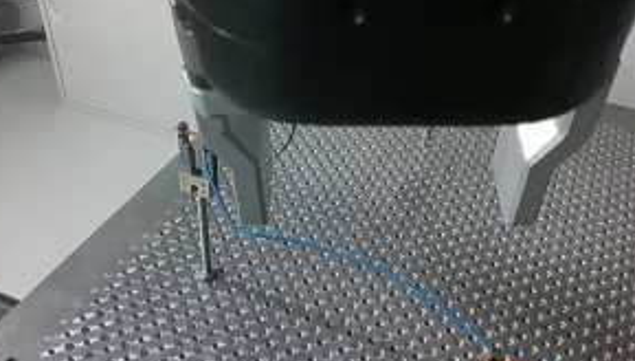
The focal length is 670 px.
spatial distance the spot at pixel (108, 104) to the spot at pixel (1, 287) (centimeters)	69
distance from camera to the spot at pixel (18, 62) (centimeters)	236
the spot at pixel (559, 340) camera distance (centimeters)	60
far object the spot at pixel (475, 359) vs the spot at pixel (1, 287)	spot at pixel (1, 287)
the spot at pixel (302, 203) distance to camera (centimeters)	73
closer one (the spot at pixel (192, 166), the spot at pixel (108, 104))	spot at pixel (192, 166)
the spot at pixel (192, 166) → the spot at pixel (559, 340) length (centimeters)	36
